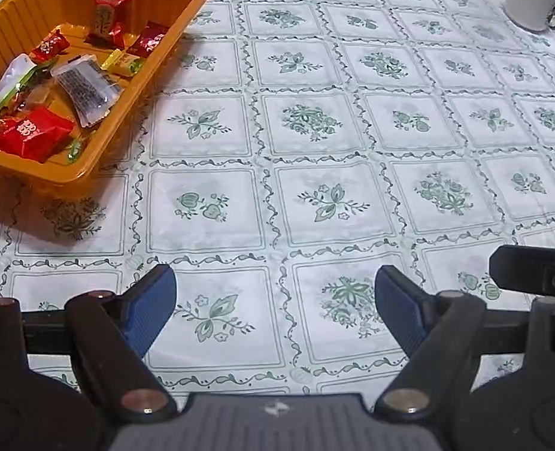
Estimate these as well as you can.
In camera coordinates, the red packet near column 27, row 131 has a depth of 0.31 meters.
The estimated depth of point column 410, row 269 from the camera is 0.32 meters.
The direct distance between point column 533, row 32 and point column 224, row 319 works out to 0.62 meters.
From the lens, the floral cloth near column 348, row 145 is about 0.38 meters away.
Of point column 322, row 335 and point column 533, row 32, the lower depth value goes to point column 322, row 335.
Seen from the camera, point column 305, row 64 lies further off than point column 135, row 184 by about 0.10 meters.
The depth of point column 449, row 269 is 0.32 meters.
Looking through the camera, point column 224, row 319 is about 0.28 meters away.
